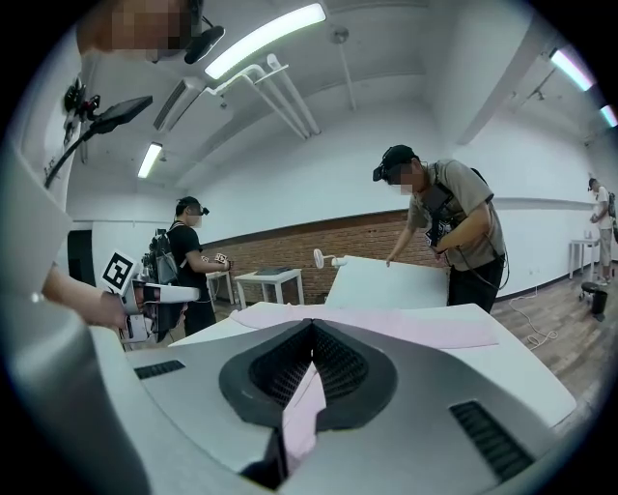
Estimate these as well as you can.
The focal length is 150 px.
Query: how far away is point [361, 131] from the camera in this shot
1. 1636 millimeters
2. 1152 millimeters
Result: 1
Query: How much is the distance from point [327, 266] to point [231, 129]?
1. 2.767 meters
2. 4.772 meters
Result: 1
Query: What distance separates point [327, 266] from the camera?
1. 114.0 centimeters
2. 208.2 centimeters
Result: 2
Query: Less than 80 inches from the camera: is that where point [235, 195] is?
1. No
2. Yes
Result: 1
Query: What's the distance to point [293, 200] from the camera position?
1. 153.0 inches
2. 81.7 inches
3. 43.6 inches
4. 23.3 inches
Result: 2
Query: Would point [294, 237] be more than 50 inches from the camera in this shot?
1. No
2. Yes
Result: 2
